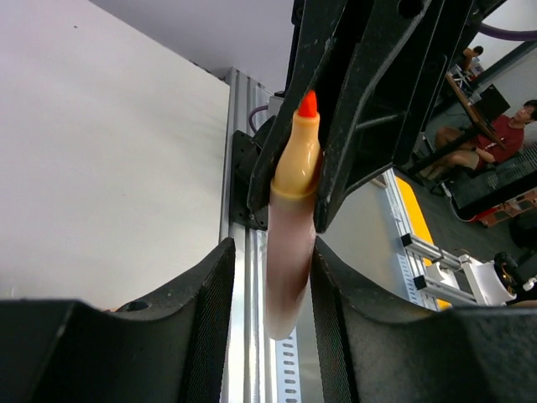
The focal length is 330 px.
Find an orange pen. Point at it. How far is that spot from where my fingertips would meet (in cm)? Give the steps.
Where the fingertips would meet: at (269, 244), depth ≈ 14.9 cm
Orange pen: at (294, 186), depth ≈ 9.8 cm
Forward = object depth - fingertip depth = 9.8 - 14.9 = -5.1 cm
Right of the fingertips ≈ 0.8 cm
Down from the fingertips ≈ -2.3 cm
Total distance = sqrt(forward^2 + right^2 + down^2) = sqrt((-5.1)^2 + 0.8^2 + (-2.3)^2) = 5.7 cm
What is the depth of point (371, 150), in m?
0.153
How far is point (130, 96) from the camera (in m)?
0.500
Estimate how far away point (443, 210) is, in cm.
385.2
